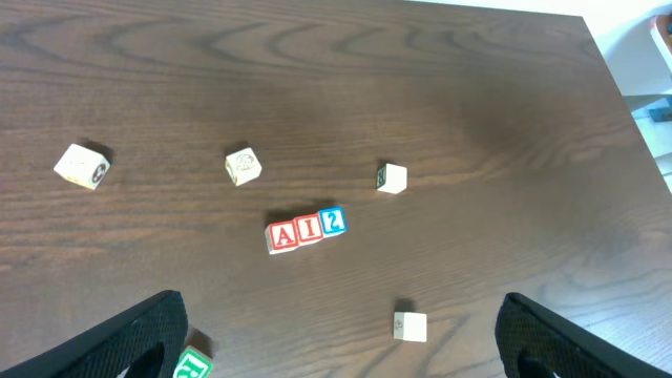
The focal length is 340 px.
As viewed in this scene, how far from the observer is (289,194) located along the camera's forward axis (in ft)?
1.391

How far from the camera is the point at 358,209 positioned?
45.1cm

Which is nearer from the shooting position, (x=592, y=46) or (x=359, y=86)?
(x=359, y=86)

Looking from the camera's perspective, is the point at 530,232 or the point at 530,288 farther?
the point at 530,232

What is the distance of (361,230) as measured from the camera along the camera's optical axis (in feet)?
1.456

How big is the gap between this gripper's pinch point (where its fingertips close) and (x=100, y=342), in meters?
0.054

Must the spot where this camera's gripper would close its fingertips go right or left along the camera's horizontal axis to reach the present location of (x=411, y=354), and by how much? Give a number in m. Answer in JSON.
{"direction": "right", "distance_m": 0.089}

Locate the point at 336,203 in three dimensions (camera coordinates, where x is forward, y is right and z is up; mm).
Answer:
(442, -3, -17)

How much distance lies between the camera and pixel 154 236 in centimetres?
35.8

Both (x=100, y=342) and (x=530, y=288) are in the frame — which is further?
(x=530, y=288)

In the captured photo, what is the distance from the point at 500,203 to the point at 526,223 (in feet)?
0.188

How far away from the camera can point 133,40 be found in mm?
413

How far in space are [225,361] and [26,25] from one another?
1.401ft

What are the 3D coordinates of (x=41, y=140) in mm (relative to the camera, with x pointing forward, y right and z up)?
(348, -307, 51)

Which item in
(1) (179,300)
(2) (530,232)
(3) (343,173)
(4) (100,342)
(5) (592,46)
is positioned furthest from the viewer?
(5) (592,46)

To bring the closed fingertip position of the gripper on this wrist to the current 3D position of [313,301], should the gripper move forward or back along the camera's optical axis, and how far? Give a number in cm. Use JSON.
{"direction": "forward", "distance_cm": 30.0}

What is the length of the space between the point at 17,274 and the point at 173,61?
27.8 centimetres

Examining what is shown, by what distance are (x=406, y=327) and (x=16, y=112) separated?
0.478 meters

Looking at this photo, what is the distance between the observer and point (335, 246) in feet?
1.395

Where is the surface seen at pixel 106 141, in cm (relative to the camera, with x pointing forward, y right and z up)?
(36.9, -25.4, 5.3)

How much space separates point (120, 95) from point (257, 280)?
265 millimetres

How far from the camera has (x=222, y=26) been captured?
46.2 centimetres

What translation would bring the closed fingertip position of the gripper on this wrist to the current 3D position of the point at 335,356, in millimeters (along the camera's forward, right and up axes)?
(291, -3, -156)

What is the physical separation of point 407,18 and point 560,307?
0.536m

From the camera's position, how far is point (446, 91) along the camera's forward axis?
0.576 meters

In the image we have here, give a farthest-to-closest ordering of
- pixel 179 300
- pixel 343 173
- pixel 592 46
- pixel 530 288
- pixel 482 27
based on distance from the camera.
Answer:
1. pixel 592 46
2. pixel 482 27
3. pixel 530 288
4. pixel 343 173
5. pixel 179 300

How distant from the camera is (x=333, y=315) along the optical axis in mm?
399
